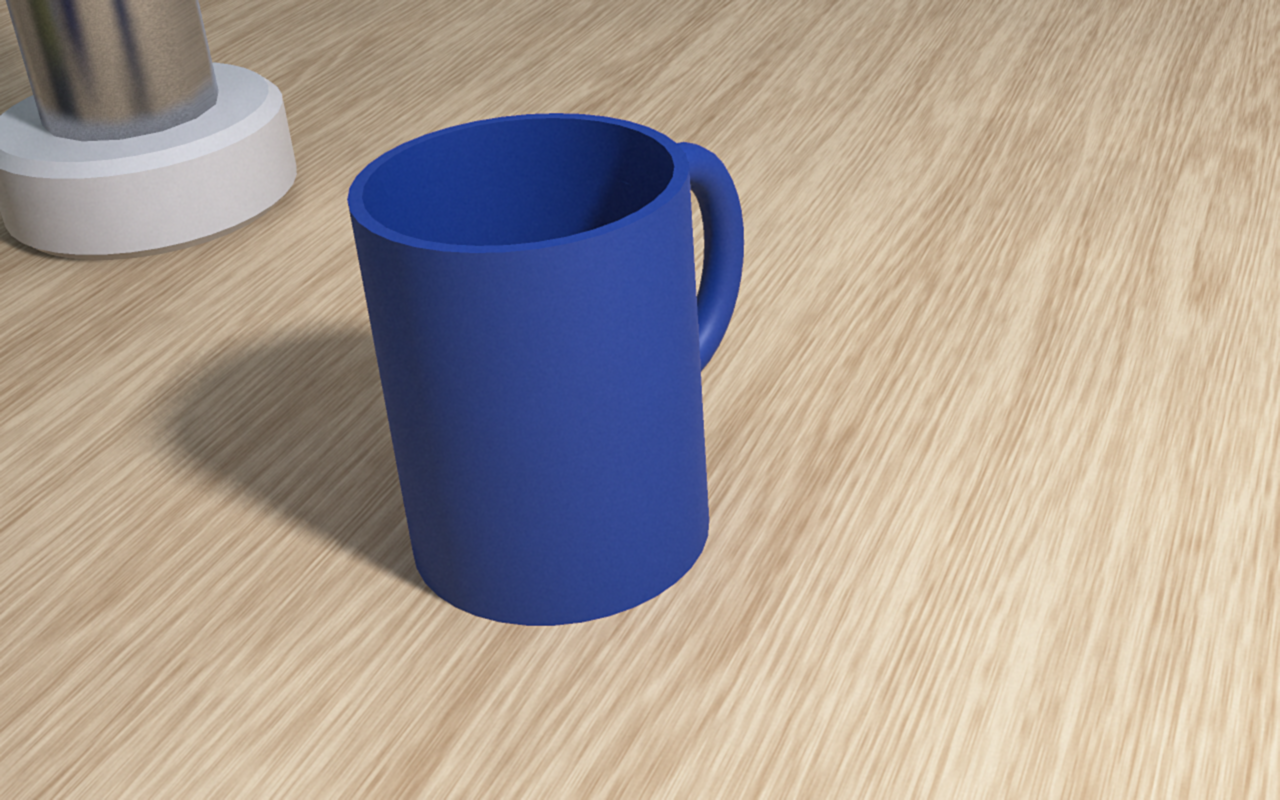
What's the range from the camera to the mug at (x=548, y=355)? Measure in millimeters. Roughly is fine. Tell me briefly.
About 296 mm from the camera.
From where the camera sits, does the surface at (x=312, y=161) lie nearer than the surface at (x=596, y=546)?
No.
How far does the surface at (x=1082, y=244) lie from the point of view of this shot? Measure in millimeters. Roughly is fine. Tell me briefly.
466 mm, roughly.
